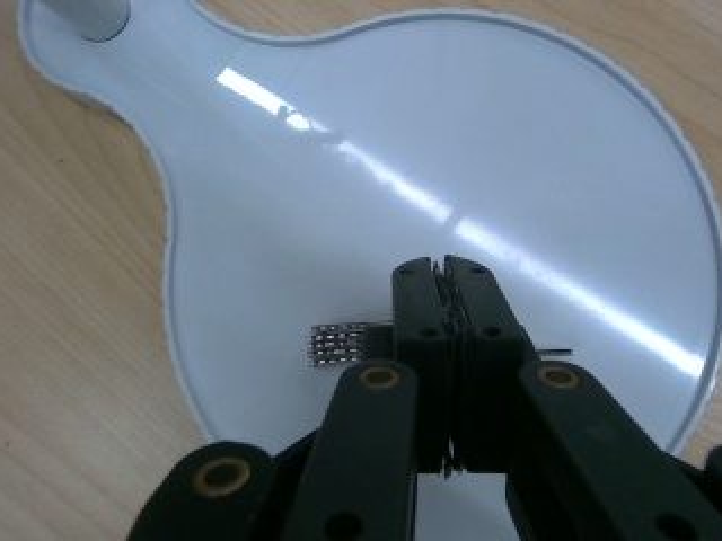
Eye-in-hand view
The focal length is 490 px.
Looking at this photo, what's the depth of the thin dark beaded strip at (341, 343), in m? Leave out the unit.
0.149
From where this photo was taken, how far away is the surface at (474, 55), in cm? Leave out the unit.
15.1
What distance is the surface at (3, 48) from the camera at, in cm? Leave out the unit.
19.4
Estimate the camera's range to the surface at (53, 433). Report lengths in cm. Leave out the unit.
17.8
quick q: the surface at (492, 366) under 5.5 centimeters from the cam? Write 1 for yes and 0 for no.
0
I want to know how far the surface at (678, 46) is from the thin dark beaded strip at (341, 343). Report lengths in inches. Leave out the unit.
5.7
